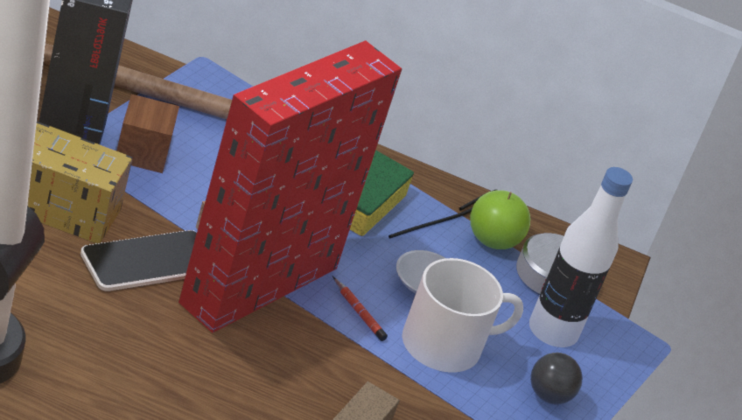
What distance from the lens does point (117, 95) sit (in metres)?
2.454

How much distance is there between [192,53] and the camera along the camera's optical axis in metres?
2.963

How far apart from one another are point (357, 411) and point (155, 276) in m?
0.281

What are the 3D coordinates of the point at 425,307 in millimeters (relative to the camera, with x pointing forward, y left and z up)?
(2193, -59, -105)

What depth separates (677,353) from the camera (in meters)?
3.405

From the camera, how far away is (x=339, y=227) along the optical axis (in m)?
2.251

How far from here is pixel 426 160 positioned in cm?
293.7

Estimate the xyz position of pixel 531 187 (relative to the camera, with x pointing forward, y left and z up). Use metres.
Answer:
(2.905, -0.229, 0.032)

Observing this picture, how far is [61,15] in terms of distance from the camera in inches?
87.55

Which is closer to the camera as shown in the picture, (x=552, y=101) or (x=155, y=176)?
(x=155, y=176)

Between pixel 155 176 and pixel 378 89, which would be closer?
pixel 378 89

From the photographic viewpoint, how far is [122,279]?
219.7cm

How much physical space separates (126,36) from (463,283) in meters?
0.921

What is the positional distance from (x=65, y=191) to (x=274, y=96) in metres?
0.307

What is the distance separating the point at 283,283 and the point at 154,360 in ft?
0.603

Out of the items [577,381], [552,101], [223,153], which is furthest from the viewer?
[552,101]

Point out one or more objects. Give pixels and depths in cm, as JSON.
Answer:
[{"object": "box", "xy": [76, 183], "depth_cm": 220.0}, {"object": "mug", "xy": [448, 328], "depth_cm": 218.8}]

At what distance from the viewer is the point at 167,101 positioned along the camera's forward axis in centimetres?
245.8
